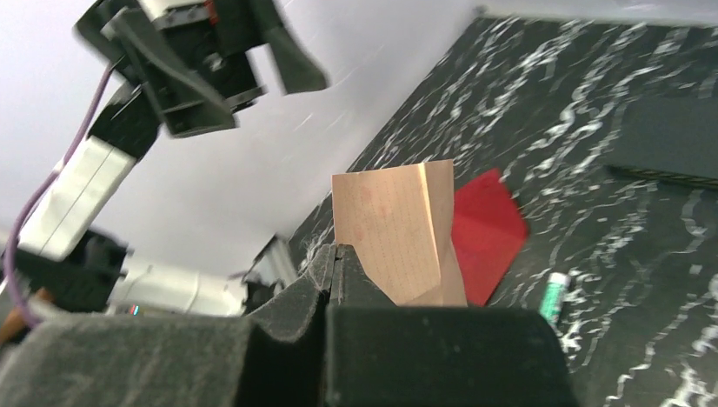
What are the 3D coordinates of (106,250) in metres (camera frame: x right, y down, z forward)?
(-0.355, 0.067, 0.522)

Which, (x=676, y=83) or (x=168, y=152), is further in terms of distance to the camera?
(x=168, y=152)

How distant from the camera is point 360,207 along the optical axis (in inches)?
6.89

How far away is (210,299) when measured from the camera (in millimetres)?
594

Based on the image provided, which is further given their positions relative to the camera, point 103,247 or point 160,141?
point 160,141

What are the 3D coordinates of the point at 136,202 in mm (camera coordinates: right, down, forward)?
(-476, -3, 799)

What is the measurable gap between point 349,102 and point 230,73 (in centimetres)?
55.1

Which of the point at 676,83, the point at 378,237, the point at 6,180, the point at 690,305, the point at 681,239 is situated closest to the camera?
the point at 378,237

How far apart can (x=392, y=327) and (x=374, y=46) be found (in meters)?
0.899

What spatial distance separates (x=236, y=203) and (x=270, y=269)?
0.178 metres

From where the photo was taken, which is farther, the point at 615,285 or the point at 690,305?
the point at 615,285

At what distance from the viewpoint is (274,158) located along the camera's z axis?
0.878 meters

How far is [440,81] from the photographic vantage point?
0.834 meters

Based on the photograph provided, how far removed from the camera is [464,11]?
0.904 metres

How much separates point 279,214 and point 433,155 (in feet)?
1.396

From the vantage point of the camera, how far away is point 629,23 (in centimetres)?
57.5

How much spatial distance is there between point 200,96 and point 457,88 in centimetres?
60.7

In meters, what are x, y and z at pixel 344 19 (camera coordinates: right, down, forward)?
(-0.031, -0.392, 0.804)

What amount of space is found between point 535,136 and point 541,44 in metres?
0.212

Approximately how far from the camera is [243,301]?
0.626 metres

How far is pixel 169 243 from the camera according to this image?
34.14 inches

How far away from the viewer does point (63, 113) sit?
686 mm

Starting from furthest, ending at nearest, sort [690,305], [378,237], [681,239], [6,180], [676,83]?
[6,180], [676,83], [681,239], [690,305], [378,237]
